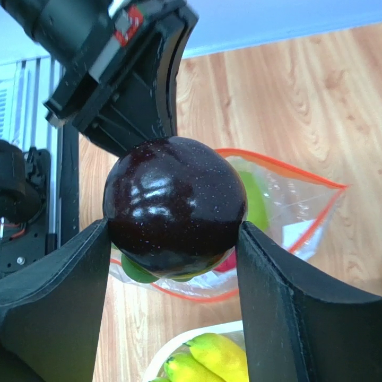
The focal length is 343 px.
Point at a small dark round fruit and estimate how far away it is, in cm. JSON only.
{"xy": [174, 205], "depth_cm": 12.8}
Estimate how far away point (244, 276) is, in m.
0.121
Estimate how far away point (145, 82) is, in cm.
20.7
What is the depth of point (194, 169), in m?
0.133
